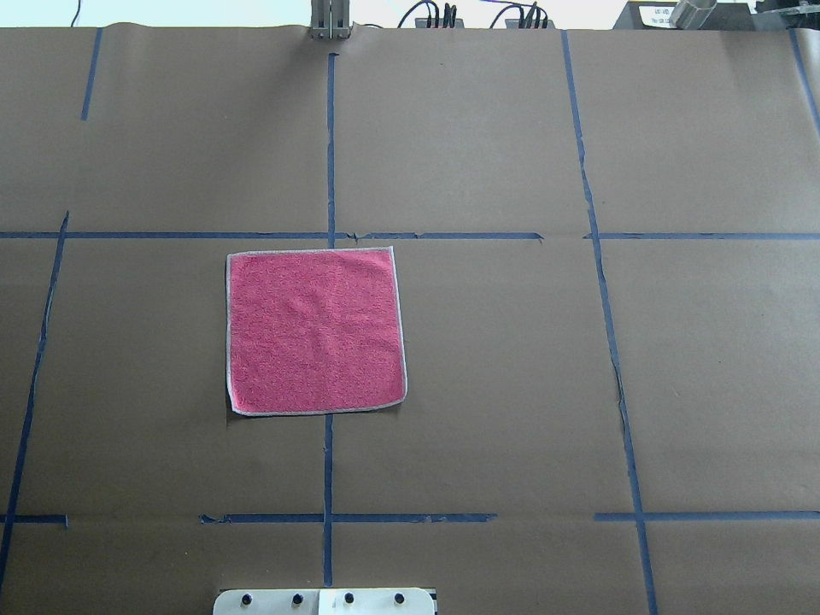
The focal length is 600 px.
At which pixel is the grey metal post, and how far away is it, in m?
(330, 20), 0.991 m
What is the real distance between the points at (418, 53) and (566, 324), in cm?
52.5
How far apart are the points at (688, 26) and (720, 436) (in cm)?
72.1
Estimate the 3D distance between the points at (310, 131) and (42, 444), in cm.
60.7
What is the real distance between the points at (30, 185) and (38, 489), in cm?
46.1
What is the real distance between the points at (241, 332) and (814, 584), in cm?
79.3
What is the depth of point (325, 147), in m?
0.951
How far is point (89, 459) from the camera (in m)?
0.779
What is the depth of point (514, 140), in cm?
96.3
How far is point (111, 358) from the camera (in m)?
0.826
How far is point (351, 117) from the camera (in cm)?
97.7
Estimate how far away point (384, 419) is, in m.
0.800
